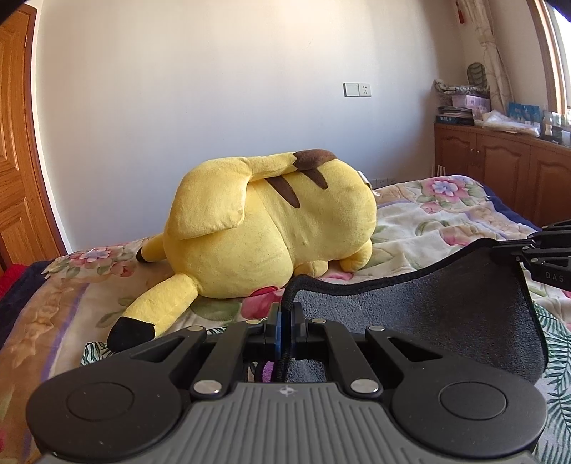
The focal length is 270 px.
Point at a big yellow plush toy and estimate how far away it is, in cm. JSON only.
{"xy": [248, 223], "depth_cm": 39.5}
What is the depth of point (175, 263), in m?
0.385
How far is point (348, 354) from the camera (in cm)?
7.6
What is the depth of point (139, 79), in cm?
100.0
